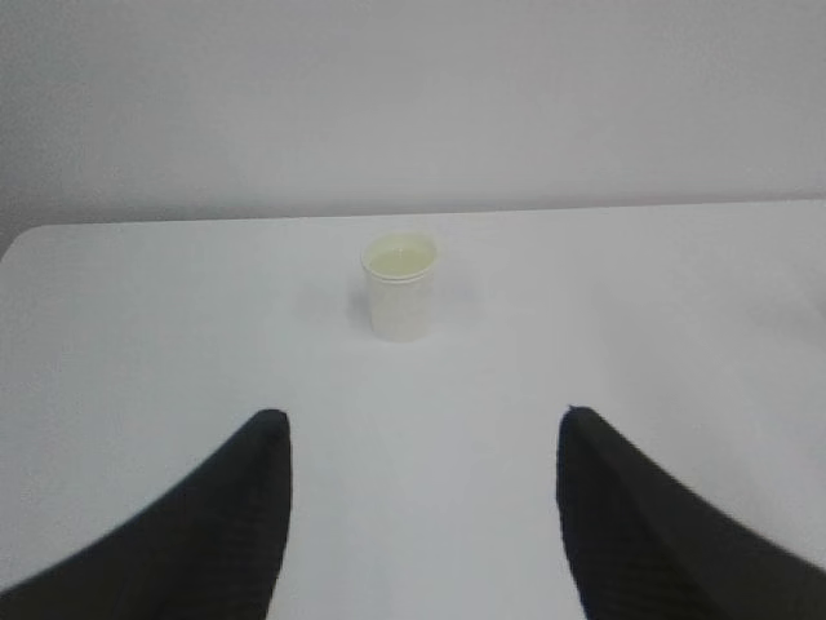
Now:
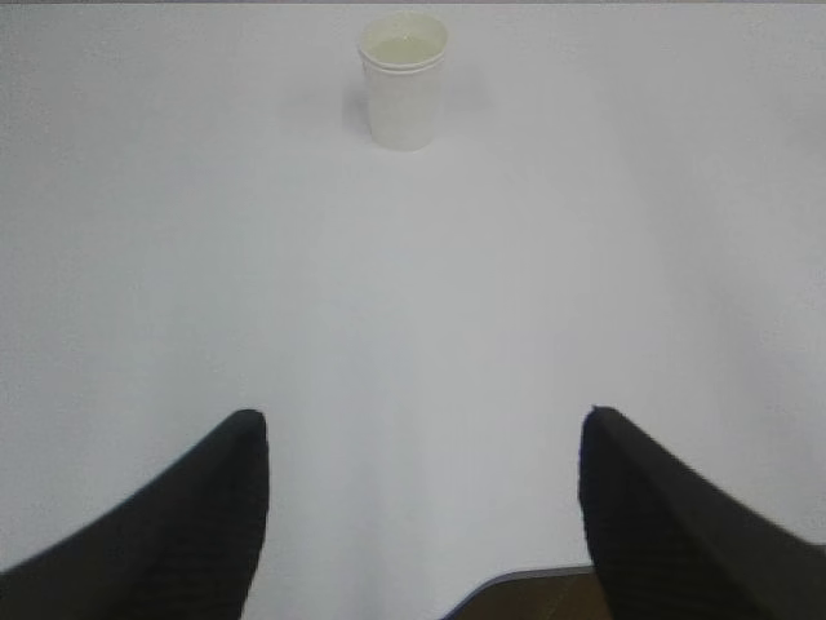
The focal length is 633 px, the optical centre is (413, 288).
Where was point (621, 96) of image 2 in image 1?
[590, 291]
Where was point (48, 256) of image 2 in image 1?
[80, 454]
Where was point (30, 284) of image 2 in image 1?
[62, 482]
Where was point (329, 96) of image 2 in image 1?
[336, 297]
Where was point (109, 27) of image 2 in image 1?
[145, 243]
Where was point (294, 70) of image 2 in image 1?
[305, 275]
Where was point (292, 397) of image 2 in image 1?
[302, 589]
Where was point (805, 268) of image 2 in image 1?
[770, 447]
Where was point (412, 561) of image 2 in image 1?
out of view
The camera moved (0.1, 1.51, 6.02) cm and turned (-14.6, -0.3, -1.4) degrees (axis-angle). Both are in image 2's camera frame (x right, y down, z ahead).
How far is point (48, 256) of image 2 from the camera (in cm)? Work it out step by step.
Match in image 1: (80, 454)
Lens distortion: small
With the camera's turn undone = (80, 454) rotated by (14.6, 0.3, 1.4) degrees = (93, 281)
Disparity in x = 93 - 48 = 45 px
Pixels from centre = 93 - 413 = -320 px
Depth = (focal length * move right - pixels from centre * move ahead) / disparity = (633 * 0.1 - (-320) * 6.02) / 45 = (63.3 - (-1926.4)) / 45 = 1989.7 / 45 = 44.2 cm
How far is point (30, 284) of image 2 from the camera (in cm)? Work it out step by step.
Match in image 1: (62, 482)
Lens distortion: small
With the camera's turn undone = (62, 482) rotated by (14.6, 0.3, 1.4) degrees = (78, 307)
Disparity in x = 78 - 30 = 48 px
Pixels from centre = 78 - 413 = -335 px
Depth = (focal length * move right - pixels from centre * move ahead) / disparity = (633 * 0.1 - (-335) * 6.02) / 48 = (63.3 - (-2016.7)) / 48 = 2080 / 48 = 43.3 cm
